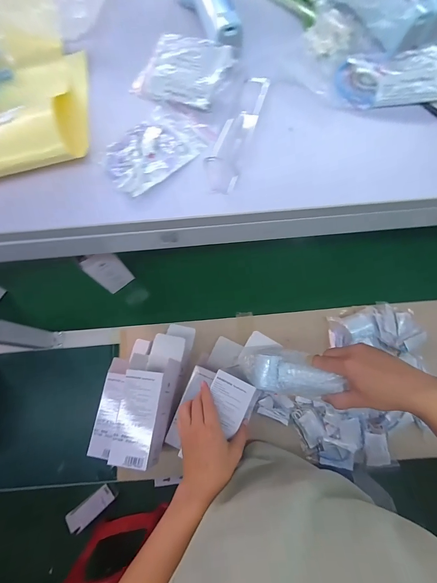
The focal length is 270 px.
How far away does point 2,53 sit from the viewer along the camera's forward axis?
29.9 cm

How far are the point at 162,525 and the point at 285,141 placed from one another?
505 mm

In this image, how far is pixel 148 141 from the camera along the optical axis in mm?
260

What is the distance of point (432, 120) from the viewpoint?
10.69 inches

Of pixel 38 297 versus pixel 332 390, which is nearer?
pixel 332 390

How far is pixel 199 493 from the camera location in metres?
0.392

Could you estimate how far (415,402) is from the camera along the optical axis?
338 mm

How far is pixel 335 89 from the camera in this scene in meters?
0.276

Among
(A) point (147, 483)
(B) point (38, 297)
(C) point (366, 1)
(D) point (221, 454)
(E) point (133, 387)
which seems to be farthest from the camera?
(A) point (147, 483)

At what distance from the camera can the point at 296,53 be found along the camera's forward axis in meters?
0.285

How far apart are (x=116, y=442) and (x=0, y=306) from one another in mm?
547

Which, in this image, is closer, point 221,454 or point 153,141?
point 153,141

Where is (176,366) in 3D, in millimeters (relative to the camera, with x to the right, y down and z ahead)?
(-90, 161, 582)

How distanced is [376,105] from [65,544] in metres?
1.909

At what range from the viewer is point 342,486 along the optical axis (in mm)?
437

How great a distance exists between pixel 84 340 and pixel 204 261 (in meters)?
0.393

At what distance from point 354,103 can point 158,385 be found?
1.674 feet

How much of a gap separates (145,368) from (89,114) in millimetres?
468

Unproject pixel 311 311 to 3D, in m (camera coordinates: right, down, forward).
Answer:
(0.229, 0.050, 0.670)

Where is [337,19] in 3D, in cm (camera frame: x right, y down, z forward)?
(12.8, -29.1, 29.1)

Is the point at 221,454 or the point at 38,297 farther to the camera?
the point at 38,297

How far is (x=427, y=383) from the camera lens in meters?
0.337

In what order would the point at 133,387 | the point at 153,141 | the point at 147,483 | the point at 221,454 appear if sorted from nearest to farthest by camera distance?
1. the point at 153,141
2. the point at 221,454
3. the point at 133,387
4. the point at 147,483
